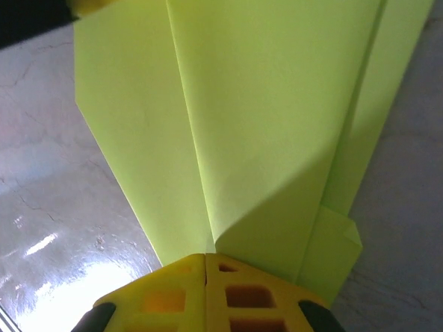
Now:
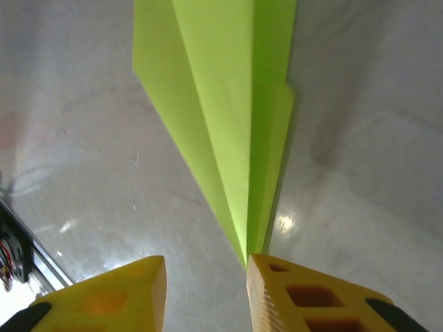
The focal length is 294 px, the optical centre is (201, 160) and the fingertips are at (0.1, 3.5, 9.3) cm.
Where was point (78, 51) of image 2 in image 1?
[4, 75]
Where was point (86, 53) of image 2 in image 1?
[15, 78]
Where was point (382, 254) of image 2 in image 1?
out of view
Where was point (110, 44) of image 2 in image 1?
[47, 71]
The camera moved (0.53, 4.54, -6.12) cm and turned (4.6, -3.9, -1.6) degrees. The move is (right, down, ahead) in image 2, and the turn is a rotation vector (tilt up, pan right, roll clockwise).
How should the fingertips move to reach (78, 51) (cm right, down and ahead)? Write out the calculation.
Same point in image 1: (4, 75)
Lens distortion: small
Corrected for the turn = (4, 75) rotated by (-4.6, 3.9, 1.6) degrees = (37, 98)
Parallax in y = 98 - 51 = 47 px
Pixels from centre = 98 - 160 = -62 px
Depth = (focal length * move down - pixels from centre * move ahead) / parallax = (294 * 4.54 - (-62) * (-6.12)) / 47 = (1334.76 - 379.44) / 47 = 955.32 / 47 = 20.3 cm
Right of the camera = (x - centre x) * depth / focal length = (78 - 201) * 20.3 / 294 = -8.5 cm
Down from the camera = (y - centre y) * depth / focal length = (51 - 160) * 20.3 / 294 = -7.5 cm
From the fingertips = (right, down, depth) - fingertips = (-8.5, -7.5, 20.3) - (0.1, 3.5, 9.3) = (-8.6, -11.0, 11.0) cm
Would closing now pinch that exact spot? no
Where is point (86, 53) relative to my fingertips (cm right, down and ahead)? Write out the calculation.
Same point in image 1: (15, 78)
Lens distortion: small
Corrected for the turn = (15, 78) rotated by (-4.6, 3.9, 1.6) degrees = (47, 101)
Parallax in y = 101 - 53 = 48 px
Pixels from centre = 101 - 160 = -59 px
Depth = (focal length * move down - pixels from centre * move ahead) / parallax = (294 * 4.54 - (-59) * (-6.12)) / 48 = (1334.76 - 361.08) / 48 = 973.68 / 48 = 20.3 cm
Right of the camera = (x - centre x) * depth / focal length = (86 - 201) * 20.3 / 294 = -7.9 cm
Down from the camera = (y - centre y) * depth / focal length = (53 - 160) * 20.3 / 294 = -7.4 cm
From the fingertips = (right, down, depth) - fingertips = (-7.9, -7.4, 20.3) - (0.1, 3.5, 9.3) = (-8.0, -10.9, 11.0) cm
Would closing now pinch that exact spot? no
